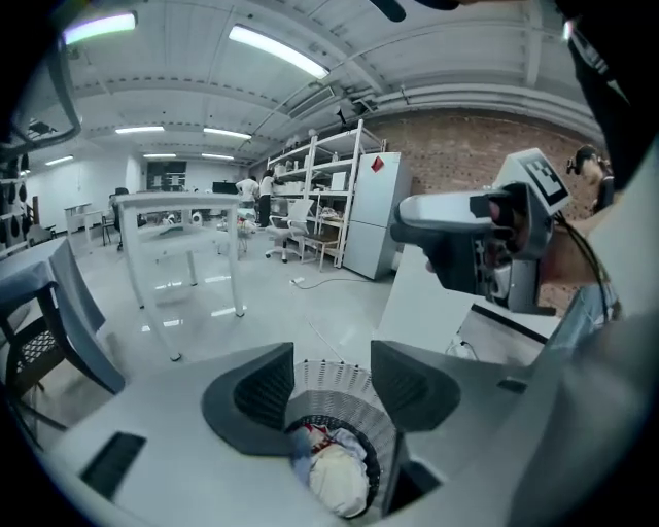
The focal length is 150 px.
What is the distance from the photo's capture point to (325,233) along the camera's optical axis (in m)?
2.437

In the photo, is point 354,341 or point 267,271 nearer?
point 354,341

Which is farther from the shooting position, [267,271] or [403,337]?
[267,271]

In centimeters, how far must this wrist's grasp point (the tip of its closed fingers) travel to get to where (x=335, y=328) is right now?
100.8

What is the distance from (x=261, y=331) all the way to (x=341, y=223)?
5.358ft

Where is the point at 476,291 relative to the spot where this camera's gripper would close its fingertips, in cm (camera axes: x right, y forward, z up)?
(15.1, 2.4, 2.5)

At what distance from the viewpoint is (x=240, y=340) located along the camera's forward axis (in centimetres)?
79.2

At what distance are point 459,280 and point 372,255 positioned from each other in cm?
174.8

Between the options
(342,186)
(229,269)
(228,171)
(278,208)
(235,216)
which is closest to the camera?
(235,216)

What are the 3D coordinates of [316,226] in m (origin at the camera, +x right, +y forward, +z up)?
(-0.245, 2.403, 0.615)

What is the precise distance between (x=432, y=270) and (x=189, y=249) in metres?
0.889

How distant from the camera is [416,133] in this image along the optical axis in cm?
165.4

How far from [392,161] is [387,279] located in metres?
1.483

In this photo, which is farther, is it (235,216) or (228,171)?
(228,171)

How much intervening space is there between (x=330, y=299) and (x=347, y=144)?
2.310 meters

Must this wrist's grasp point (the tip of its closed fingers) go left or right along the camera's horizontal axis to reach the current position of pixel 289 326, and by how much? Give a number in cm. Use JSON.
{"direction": "left", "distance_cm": 29.3}

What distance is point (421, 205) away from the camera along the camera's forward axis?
0.356 feet

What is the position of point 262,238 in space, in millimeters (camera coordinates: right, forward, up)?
(-1570, 3274, 616)

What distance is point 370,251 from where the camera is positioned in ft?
6.111

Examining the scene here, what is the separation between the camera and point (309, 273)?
1.884 meters

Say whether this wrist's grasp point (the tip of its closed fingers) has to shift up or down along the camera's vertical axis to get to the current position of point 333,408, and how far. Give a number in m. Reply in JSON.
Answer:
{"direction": "down", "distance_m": 0.404}

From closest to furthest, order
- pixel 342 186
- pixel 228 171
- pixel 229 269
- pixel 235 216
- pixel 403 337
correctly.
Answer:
1. pixel 235 216
2. pixel 403 337
3. pixel 229 269
4. pixel 342 186
5. pixel 228 171

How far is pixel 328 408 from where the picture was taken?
0.396 meters

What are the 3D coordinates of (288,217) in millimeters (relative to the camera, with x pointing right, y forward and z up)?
(-681, 2331, 757)

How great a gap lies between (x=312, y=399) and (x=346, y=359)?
17.82 inches

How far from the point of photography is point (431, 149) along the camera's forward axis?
1579 millimetres

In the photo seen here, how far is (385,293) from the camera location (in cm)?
165.5
